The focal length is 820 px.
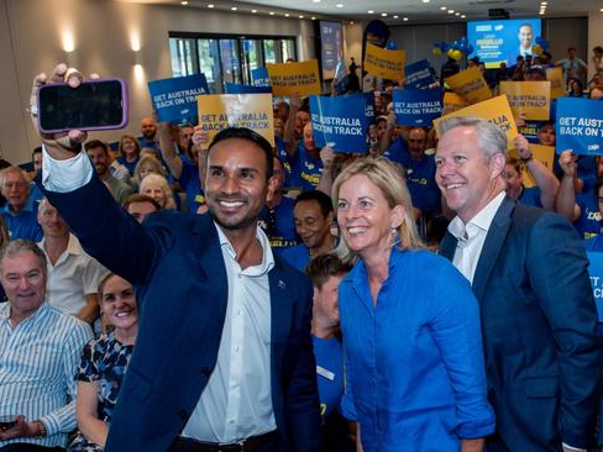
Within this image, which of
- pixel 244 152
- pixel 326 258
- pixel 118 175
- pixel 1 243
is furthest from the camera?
pixel 118 175

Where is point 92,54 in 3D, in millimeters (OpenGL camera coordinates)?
(-3612, 2951, -14161)

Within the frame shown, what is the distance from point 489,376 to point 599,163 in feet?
12.8

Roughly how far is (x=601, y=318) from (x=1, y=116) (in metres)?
9.55

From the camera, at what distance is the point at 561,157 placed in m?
5.29

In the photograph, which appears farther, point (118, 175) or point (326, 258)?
point (118, 175)

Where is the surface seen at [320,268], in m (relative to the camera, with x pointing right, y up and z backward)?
(0.07, -0.16, -3.13)

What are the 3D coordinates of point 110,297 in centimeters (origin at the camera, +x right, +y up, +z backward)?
(-78, -29, -334)

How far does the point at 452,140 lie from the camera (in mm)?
2457

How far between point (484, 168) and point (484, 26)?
3208cm

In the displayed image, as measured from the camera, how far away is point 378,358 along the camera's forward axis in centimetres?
221

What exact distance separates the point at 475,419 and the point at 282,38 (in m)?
23.9

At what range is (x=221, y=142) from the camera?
82.6 inches

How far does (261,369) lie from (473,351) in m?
0.55

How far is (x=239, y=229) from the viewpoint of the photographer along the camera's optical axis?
82.2 inches

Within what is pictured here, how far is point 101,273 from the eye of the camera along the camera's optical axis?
16.7 ft

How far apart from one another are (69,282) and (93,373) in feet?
6.38

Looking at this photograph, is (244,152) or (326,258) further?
(326,258)

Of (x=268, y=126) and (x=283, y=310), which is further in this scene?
(x=268, y=126)

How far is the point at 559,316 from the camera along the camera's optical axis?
2.23m

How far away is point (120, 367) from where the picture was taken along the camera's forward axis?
10.4 ft

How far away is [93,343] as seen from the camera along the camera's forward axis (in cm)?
330

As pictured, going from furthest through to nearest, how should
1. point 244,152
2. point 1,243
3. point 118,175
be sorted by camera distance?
point 118,175, point 1,243, point 244,152
